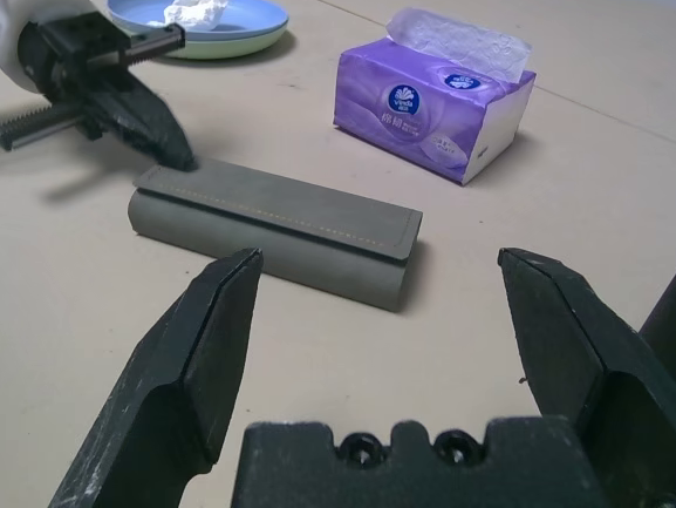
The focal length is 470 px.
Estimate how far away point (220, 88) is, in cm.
42.3
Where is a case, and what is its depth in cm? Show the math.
Pixel: (278, 234)
Endpoints: (134, 191), (406, 261)
Apparent size = sqrt((406 - 134)^2 + (261 - 191)^2) = 281 px
Physical size ≈ 15.2 cm
Depth = focal length * physical size / apparent size = 470 * 15.2 / 281 = 25.4 cm
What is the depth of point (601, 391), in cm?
8.0
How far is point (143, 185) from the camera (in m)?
0.252
